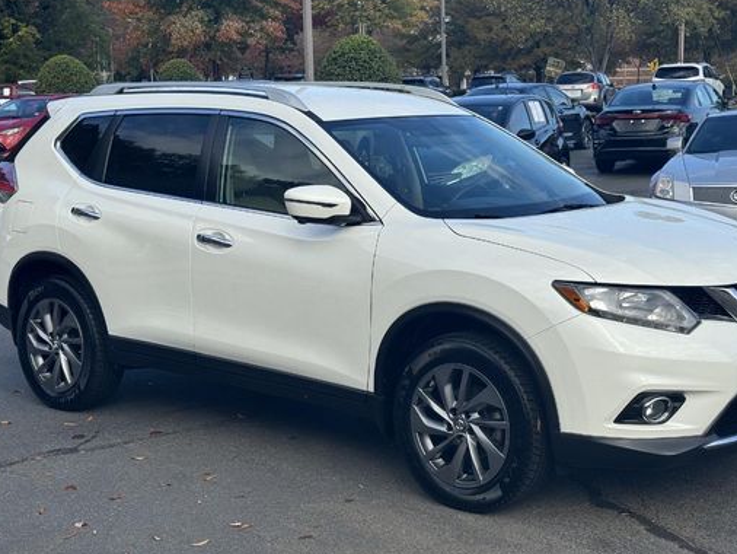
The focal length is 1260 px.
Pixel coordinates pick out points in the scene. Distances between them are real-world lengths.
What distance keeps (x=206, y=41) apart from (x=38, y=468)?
137ft

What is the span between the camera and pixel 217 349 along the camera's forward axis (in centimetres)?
628

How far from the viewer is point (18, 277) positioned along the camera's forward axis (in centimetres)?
740

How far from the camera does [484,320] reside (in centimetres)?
519

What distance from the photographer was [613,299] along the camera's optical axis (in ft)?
16.3

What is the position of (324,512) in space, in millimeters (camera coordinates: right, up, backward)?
(-193, -1023, -5461)

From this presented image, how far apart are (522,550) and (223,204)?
2.39m

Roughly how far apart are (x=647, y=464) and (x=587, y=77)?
127 ft

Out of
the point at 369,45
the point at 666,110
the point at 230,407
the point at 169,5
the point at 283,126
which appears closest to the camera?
the point at 283,126

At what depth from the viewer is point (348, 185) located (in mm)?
5807

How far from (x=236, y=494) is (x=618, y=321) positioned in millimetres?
1945

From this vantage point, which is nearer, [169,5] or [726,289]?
[726,289]

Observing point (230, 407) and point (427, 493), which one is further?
point (230, 407)

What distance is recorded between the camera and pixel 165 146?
6736 mm

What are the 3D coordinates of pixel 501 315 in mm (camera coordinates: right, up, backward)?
(546, -158, -5126)

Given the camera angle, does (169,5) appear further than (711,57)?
No

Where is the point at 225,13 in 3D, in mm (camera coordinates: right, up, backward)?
(-5302, 9724, -46645)

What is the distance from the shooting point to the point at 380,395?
5640 mm

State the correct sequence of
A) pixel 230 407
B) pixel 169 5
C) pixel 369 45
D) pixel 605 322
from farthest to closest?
pixel 169 5
pixel 369 45
pixel 230 407
pixel 605 322

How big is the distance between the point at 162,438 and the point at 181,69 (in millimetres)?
34000

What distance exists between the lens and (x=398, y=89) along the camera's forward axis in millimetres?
6943

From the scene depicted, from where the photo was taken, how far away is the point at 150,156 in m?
6.80

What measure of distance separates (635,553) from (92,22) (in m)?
54.7
